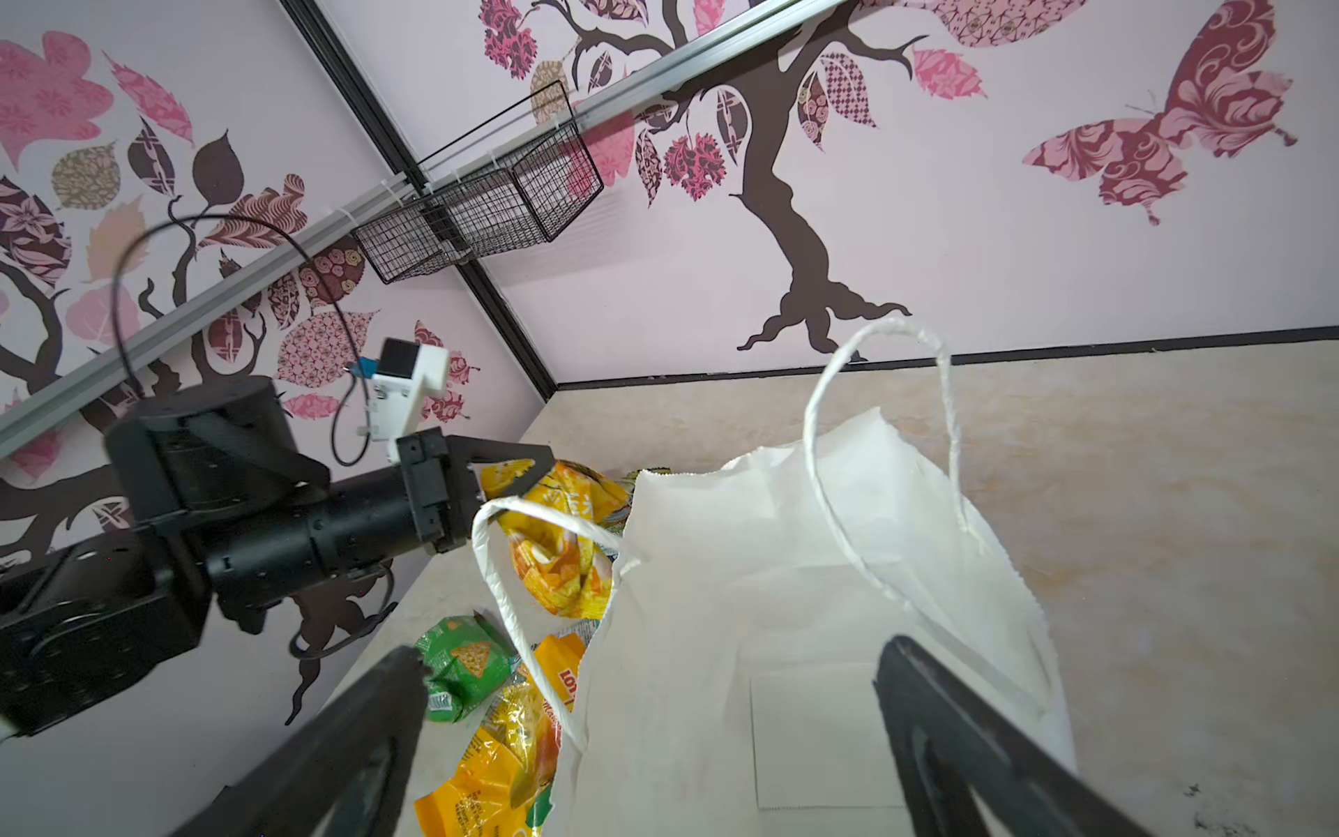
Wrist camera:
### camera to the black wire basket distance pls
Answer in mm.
About 817 millimeters

